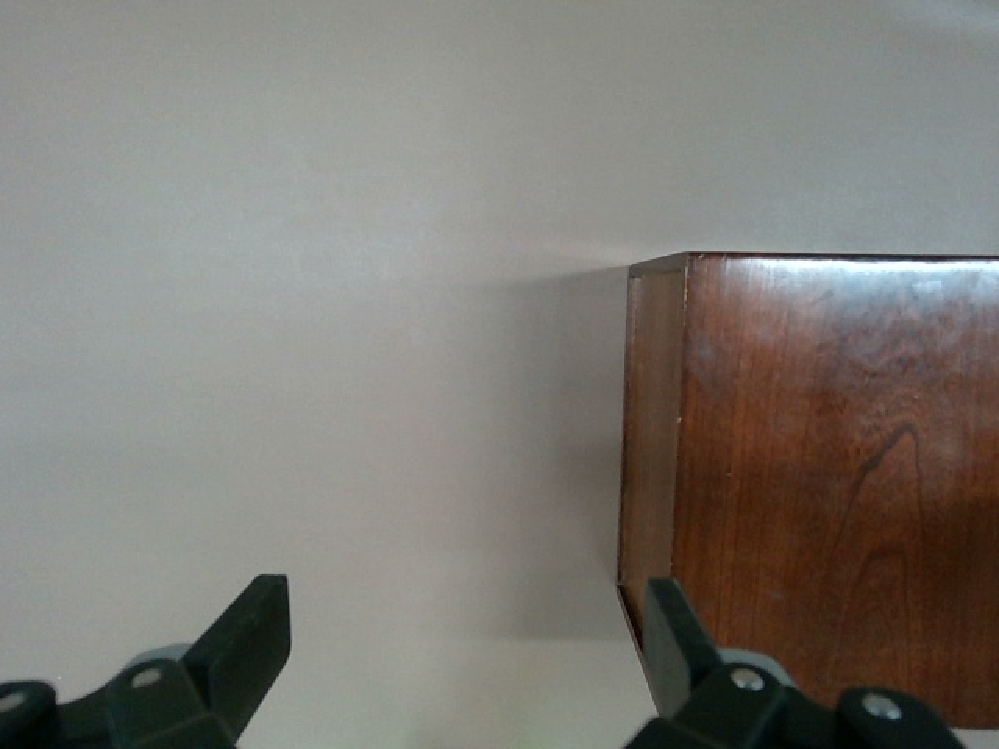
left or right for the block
right
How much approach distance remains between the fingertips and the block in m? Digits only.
0.252
